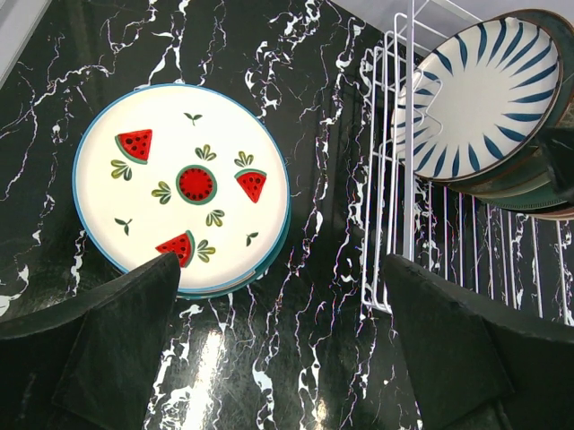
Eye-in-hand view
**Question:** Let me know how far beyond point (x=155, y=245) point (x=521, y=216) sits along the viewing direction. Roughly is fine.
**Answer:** 0.27 m

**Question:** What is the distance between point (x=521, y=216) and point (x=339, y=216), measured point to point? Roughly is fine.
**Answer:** 0.37 m

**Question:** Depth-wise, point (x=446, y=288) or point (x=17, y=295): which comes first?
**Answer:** point (x=446, y=288)

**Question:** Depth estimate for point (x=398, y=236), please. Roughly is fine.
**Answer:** 0.47 m

